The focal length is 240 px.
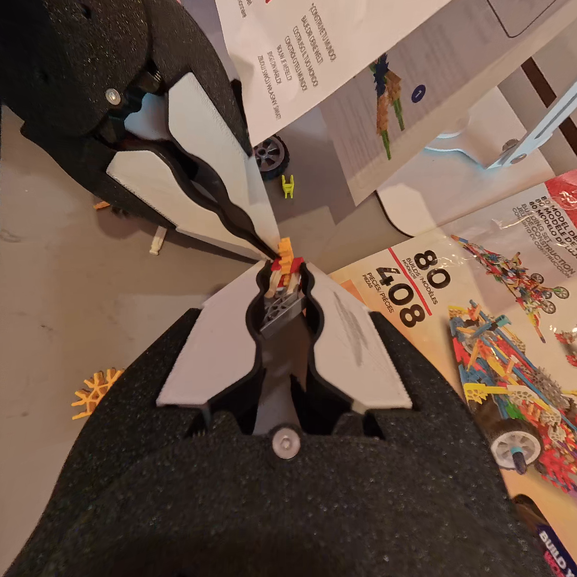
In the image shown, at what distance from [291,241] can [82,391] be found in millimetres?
173

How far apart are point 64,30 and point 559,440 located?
338 millimetres

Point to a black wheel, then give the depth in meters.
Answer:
[270, 157], 0.205 meters

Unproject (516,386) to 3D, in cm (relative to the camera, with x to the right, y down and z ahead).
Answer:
(15.9, 6.8, 16.9)

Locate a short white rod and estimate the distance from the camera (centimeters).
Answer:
(157, 240), 18.1 centimeters

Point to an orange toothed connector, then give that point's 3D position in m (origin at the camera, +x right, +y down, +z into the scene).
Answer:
(285, 250), at (-0.002, -0.024, 0.152)

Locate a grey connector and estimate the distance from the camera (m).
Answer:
[279, 312], 0.150 m

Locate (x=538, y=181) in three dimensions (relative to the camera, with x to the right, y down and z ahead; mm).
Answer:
(226, -96, 219)

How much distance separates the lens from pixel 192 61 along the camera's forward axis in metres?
0.106

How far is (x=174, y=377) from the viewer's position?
69 millimetres

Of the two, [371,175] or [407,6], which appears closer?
[407,6]

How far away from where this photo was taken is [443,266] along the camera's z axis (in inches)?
7.47

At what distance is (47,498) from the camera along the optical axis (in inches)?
5.55

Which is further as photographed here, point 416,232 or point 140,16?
point 416,232

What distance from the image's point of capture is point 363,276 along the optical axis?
0.181 meters

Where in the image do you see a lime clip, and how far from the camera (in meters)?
(288, 186), 0.198 meters

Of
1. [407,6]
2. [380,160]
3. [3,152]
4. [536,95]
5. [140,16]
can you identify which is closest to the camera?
[407,6]

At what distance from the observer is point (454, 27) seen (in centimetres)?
10.0

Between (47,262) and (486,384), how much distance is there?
12.71 inches

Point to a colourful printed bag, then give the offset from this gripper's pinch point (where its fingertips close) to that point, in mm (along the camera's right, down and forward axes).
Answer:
(468, 312), offset (134, 33, 29)

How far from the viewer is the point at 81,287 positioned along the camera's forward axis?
17.3 cm

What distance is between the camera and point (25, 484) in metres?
0.142

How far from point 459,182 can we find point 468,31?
0.142 m
